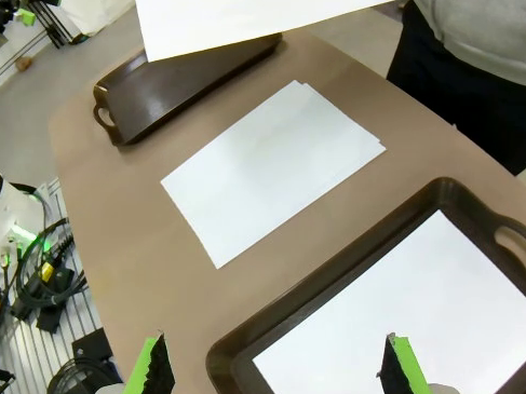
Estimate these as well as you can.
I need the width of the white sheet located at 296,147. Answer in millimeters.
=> Approx. 296 millimeters.
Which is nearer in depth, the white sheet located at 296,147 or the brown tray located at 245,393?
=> The brown tray.
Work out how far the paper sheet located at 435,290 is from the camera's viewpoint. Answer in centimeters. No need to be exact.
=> Approx. 43 centimeters.
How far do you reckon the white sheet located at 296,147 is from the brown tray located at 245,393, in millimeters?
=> Approx. 362 millimeters.
